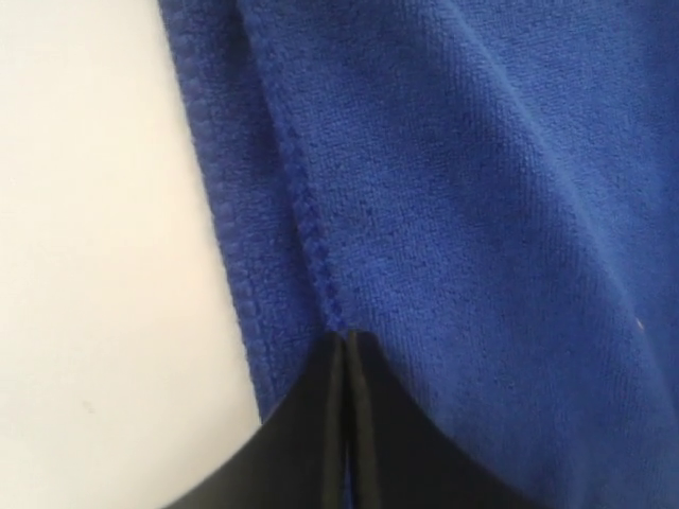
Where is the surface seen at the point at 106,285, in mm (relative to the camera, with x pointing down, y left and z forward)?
(12, 50, 113)

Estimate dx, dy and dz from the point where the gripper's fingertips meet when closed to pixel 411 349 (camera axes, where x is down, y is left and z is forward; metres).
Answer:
(-0.002, -0.017, 0.011)

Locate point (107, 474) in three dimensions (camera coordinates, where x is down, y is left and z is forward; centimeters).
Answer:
(5.2, 4.9, 11.3)

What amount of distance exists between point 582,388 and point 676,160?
2.91 inches

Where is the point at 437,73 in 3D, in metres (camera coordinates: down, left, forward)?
(-0.038, -0.024, 0.125)

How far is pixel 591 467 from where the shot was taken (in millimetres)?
152

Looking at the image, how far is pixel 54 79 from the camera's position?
11.0 cm

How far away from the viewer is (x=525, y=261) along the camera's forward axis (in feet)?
0.457

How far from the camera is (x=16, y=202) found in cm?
10.8

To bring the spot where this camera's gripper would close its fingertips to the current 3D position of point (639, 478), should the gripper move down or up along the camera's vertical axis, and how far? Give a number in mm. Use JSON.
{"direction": "down", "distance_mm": 42}

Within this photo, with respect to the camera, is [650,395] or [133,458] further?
[650,395]

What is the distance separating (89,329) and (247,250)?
37 mm

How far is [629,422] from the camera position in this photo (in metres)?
0.152

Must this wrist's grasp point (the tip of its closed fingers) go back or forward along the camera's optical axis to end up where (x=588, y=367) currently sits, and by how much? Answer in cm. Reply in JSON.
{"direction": "forward", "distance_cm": 2.8}

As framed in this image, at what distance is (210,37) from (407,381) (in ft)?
0.307

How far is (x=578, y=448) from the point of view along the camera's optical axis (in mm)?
149

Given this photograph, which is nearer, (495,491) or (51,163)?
(495,491)

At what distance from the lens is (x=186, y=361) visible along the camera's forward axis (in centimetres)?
11.8

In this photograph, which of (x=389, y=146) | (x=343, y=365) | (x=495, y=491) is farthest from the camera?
(x=389, y=146)

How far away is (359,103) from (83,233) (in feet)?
0.224

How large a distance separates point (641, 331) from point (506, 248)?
0.050 metres

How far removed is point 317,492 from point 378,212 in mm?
77

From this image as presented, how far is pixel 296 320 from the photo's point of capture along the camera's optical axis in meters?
0.125

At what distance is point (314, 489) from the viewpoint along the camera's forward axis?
62 mm

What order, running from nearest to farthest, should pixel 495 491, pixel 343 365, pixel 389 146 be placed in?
pixel 495 491 < pixel 343 365 < pixel 389 146

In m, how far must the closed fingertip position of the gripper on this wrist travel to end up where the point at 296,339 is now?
0.014
